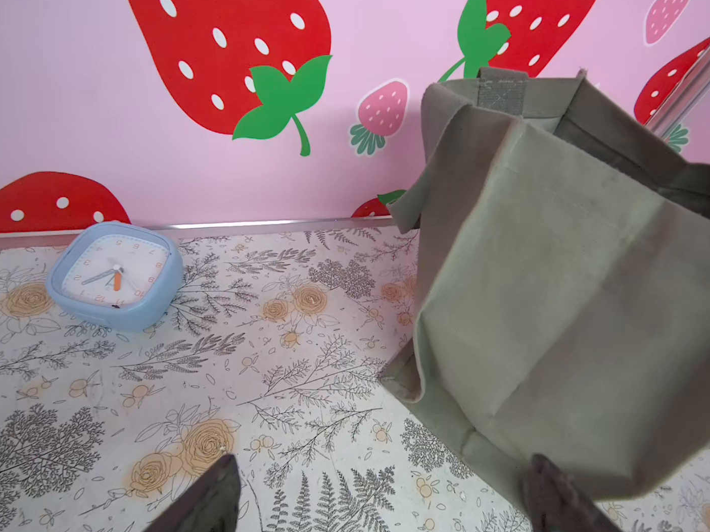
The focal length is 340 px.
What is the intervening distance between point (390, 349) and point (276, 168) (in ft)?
0.834

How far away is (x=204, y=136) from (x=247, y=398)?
0.266m

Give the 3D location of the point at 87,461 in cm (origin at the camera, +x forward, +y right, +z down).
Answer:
(27.8, -20.4, 14.1)

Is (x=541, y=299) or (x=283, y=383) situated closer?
(x=541, y=299)

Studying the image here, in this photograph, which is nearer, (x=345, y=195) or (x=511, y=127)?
(x=511, y=127)

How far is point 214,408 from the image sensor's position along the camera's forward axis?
0.316m

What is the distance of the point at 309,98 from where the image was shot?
15.46 inches

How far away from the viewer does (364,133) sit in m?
0.439

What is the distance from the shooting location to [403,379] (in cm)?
35.3

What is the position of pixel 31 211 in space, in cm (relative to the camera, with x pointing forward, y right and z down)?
(40.3, -34.6, -5.5)

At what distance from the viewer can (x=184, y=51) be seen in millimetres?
334

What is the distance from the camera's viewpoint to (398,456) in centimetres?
31.3

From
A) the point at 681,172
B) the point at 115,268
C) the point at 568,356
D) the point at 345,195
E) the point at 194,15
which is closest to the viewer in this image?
the point at 568,356

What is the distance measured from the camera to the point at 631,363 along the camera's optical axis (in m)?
0.173

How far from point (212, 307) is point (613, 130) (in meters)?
0.411

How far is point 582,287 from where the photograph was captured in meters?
0.179

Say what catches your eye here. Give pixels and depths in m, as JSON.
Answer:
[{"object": "alarm clock", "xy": [115, 275], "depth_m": 0.343}]

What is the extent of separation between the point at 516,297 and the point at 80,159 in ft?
1.424
